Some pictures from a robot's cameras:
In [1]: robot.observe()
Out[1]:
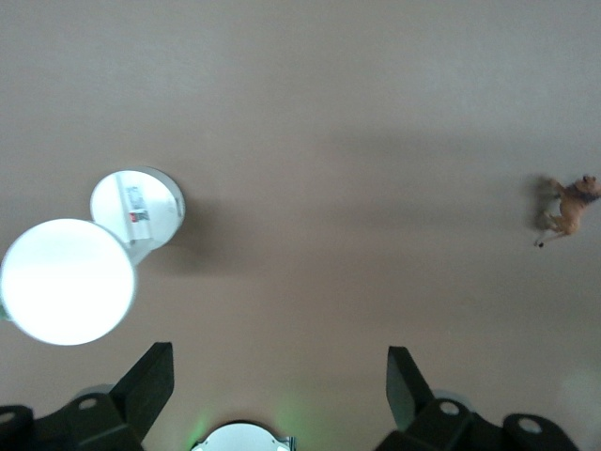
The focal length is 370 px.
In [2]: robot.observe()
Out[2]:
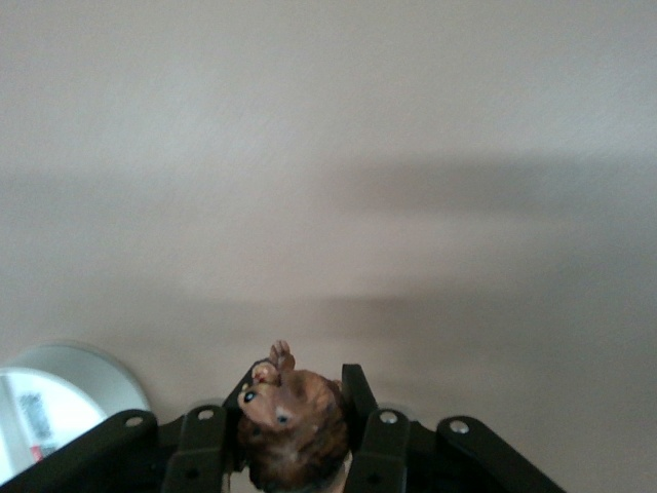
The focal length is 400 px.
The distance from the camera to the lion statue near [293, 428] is 4.5 in.
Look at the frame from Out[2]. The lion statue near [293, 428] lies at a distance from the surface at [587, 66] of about 9.3 in.
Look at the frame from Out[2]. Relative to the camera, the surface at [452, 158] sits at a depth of 9.1 in.
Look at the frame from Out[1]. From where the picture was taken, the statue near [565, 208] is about 21.0 in away.
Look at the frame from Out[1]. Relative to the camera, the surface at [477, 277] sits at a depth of 24.1 in.
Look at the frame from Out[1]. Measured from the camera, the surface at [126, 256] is 13.3 in away.
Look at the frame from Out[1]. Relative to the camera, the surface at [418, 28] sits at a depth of 18.8 in.
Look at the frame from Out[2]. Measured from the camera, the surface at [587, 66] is 8.5 in away.
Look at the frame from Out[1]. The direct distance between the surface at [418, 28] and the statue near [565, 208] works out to 13.3 in.
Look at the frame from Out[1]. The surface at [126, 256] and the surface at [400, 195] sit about 15.3 in from each other.
